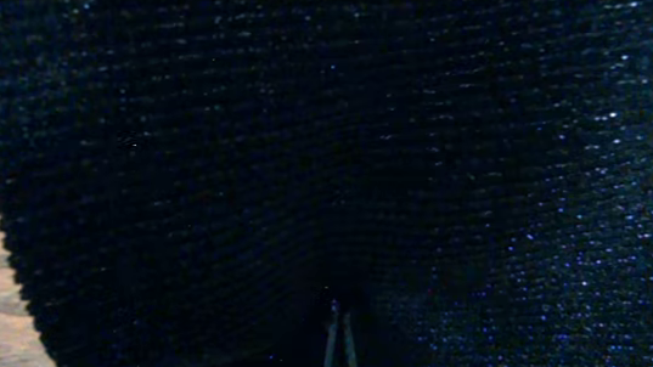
Roughly how far is the surface at (x=229, y=232) from the surface at (x=80, y=282) in the actual scene?
Options: 2 centimetres | 3 centimetres | 5 centimetres
Answer: 3 centimetres
depth of the surface at (x=313, y=303)
Options: 10 centimetres | 6 centimetres
Answer: 10 centimetres
Please tell me the depth of the surface at (x=500, y=44) as seen from the camera.
Options: 9 centimetres | 82 centimetres | 19 centimetres | 39 centimetres
Answer: 9 centimetres
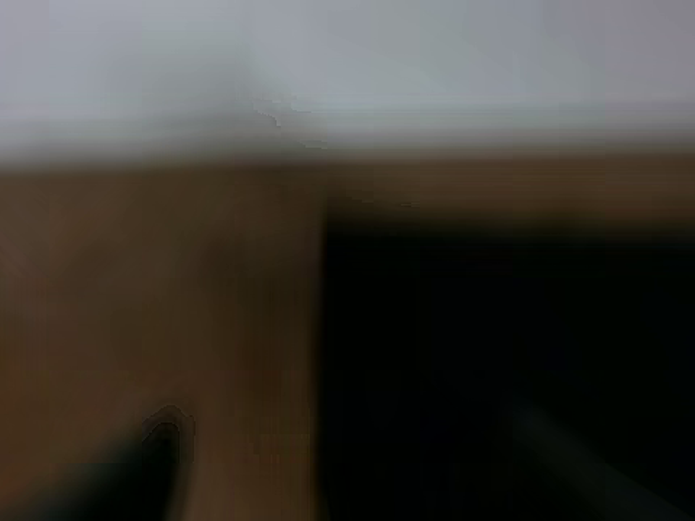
Roughly how far is the surface at (x=126, y=293) from the surface at (x=636, y=90) in the actual scene?
Options: 42 centimetres | 21 centimetres
Answer: 42 centimetres
depth of the surface at (x=262, y=324)
Options: 29 centimetres | 18 centimetres
Answer: 29 centimetres
Please tell me the depth of the surface at (x=449, y=227) as seen from the camera.
Options: 16 centimetres | 34 centimetres | 72 centimetres | 153 centimetres
Answer: 34 centimetres
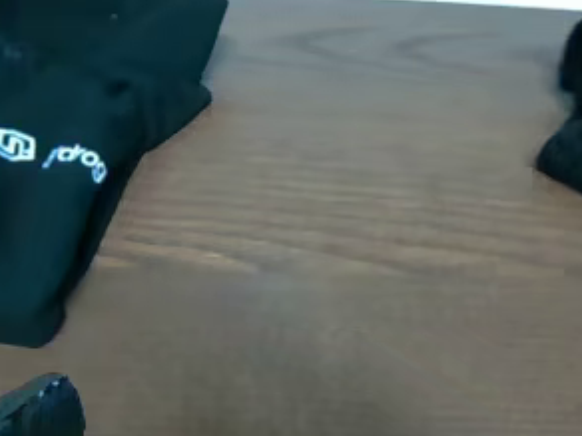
Roughly how far is the surface at (x=423, y=271) from the surface at (x=50, y=219) in the actual scene?
Options: 18 centimetres | 9 centimetres
Answer: 18 centimetres
depth of the surface at (x=557, y=273)
Options: 55 centimetres | 33 centimetres
Answer: 33 centimetres
Please tell me the depth of the surface at (x=333, y=341) as seen from the camera.
Options: 30 centimetres | 19 centimetres
Answer: 30 centimetres
